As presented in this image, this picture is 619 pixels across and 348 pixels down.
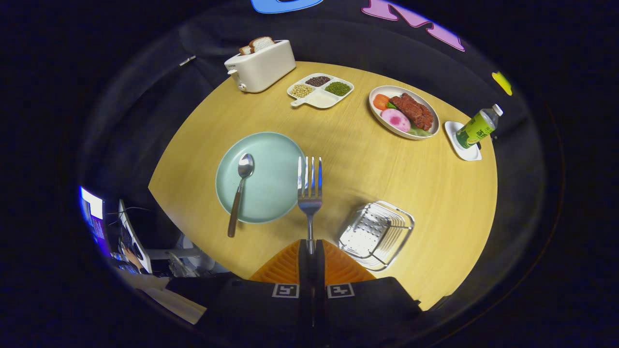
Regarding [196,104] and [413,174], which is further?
[196,104]

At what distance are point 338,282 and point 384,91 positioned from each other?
493mm

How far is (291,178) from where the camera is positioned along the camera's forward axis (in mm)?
304

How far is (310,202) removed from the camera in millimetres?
154

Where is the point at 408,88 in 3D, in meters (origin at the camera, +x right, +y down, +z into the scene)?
(0.332, -0.370, 0.385)

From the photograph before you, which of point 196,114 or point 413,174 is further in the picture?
point 196,114

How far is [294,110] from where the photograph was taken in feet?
1.209

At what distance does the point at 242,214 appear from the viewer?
28.5cm

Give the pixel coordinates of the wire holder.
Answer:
[376, 234]

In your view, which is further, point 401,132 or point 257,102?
point 257,102

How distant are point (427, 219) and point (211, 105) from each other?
746mm

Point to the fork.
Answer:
(310, 193)

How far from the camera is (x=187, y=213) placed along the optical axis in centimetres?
31.0

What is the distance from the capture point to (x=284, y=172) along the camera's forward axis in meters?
0.310

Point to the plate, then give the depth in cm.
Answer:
(271,193), 30.1 cm

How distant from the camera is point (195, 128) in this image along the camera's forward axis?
0.391m

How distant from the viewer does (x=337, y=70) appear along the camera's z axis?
0.435 m

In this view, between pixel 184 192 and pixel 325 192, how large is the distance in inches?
14.75

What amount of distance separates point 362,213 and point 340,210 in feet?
0.142

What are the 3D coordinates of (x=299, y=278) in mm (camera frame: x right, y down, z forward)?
(-9, 68, 79)
